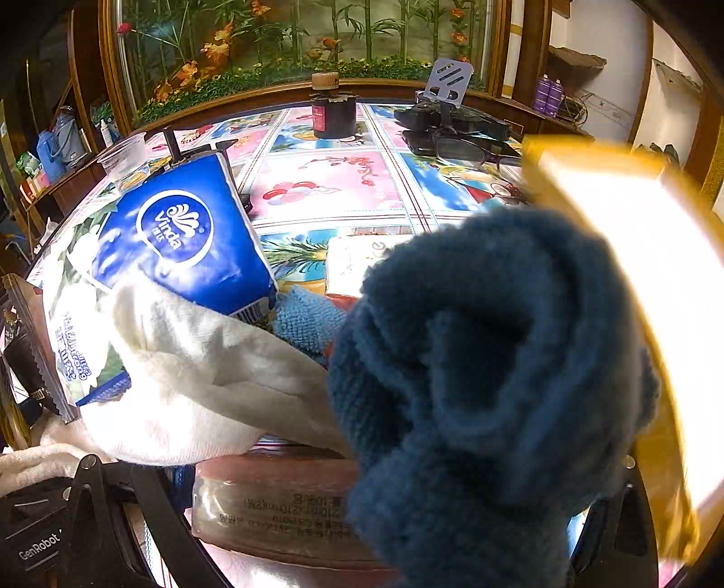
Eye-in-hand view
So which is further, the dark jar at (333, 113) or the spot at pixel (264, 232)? the dark jar at (333, 113)
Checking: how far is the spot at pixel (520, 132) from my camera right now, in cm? 96.4 cm
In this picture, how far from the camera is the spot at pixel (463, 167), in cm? 26.1 cm
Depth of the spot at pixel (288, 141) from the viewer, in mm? 309 mm
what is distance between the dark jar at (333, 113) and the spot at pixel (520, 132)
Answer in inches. 48.9 in
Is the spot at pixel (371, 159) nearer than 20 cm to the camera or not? no
